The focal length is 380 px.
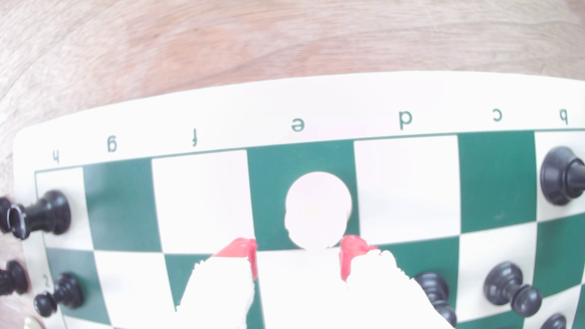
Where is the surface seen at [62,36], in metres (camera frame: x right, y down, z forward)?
(-0.121, -0.068, 0.133)

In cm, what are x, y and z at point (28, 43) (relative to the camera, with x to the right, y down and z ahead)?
(-15.5, -7.2, 13.5)

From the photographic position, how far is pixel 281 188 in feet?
0.43

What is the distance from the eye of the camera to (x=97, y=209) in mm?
135

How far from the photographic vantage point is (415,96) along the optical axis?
12.6cm

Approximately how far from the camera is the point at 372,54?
0.416 ft

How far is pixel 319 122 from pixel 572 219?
120 mm

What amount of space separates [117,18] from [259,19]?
2.62 inches

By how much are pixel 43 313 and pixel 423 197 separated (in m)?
0.17

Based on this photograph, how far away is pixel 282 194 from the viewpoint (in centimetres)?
13.1

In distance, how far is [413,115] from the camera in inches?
4.99

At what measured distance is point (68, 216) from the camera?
135mm

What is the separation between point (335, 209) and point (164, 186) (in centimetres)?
6.5

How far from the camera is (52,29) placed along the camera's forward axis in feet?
0.44

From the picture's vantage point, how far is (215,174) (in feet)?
0.43

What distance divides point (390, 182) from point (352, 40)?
2.06 inches

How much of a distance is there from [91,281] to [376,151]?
13.5cm

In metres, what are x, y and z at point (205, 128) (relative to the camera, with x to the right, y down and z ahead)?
(-0.037, -0.016, 0.131)
